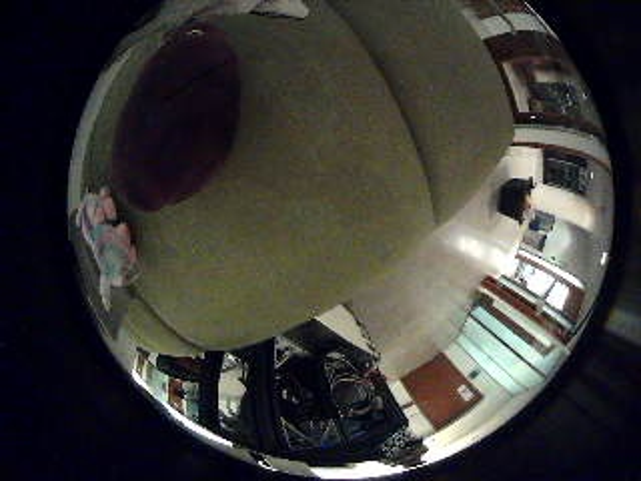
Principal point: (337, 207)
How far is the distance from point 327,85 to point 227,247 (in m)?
0.192

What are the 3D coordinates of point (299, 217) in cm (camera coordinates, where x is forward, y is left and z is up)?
(14.4, 4.0, -1.2)

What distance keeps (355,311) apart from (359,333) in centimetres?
29.2

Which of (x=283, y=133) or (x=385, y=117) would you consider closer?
(x=283, y=133)

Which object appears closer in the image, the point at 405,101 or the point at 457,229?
the point at 405,101

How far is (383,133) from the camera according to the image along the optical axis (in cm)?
15.1

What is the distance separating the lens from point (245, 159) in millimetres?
117

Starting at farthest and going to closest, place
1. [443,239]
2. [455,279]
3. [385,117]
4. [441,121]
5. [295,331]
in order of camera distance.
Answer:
[455,279] → [443,239] → [295,331] → [441,121] → [385,117]

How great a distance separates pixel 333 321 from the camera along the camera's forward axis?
425 mm

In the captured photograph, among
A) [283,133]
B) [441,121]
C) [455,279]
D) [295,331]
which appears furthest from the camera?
[455,279]

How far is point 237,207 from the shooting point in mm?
124

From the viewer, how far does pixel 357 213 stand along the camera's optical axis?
6.40 inches

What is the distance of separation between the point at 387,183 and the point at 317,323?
1.328 ft

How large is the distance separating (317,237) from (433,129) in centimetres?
20.3

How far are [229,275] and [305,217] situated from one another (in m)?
0.113

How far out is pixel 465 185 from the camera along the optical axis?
0.715 ft

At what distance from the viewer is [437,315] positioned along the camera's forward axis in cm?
129.7

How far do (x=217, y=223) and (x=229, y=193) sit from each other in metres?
0.034

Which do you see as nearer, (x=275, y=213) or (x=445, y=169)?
(x=275, y=213)

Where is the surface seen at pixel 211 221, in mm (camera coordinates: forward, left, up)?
(118, 127, -16)

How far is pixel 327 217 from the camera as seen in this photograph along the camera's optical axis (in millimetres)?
153

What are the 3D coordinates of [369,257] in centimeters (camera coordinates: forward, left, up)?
(18.4, -3.7, -6.7)

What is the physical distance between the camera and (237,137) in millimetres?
110
